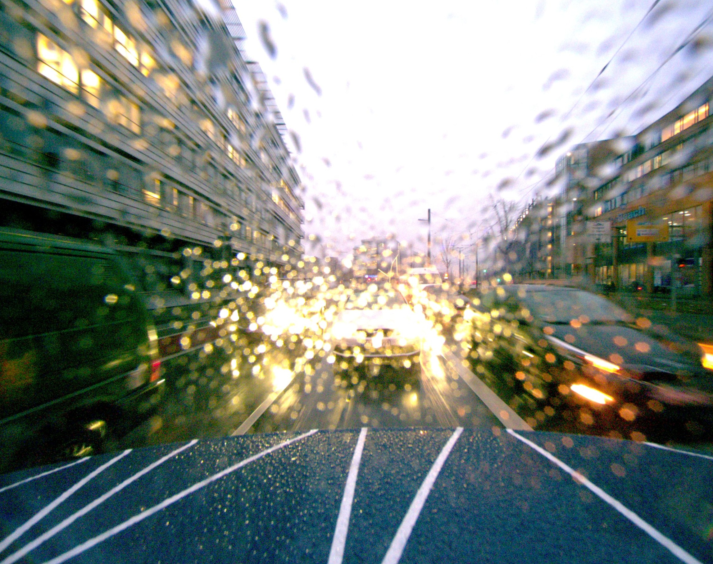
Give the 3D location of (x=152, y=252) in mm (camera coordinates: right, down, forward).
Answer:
(-11812, -1716, 16920)

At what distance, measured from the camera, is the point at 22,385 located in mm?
1685

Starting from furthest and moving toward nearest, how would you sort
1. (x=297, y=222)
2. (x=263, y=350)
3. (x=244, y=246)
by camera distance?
(x=297, y=222)
(x=244, y=246)
(x=263, y=350)

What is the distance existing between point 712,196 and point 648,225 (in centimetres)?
1298

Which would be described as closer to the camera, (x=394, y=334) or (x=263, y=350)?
(x=394, y=334)

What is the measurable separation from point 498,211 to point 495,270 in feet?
120

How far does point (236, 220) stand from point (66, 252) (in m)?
14.1

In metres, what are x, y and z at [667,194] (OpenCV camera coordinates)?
(40.68, -11.41, 35.67)

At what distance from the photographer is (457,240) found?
23.8 m

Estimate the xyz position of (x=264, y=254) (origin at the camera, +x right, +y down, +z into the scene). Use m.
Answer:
(-10.47, -3.07, 33.02)

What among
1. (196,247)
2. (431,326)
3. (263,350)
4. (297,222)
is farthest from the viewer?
(297,222)

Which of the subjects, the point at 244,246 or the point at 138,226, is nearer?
the point at 138,226

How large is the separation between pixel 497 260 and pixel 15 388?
164ft

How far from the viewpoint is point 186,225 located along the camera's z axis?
18226 millimetres

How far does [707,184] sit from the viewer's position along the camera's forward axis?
30607 mm

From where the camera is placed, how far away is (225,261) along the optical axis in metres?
19.1

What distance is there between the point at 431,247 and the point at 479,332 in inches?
1064

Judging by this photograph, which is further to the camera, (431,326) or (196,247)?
(196,247)

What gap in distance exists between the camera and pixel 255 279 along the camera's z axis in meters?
31.3

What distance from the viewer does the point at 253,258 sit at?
31.2 m

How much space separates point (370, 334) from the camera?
5.56 m

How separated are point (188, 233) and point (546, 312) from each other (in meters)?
19.8

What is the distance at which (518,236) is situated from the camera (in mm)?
12320
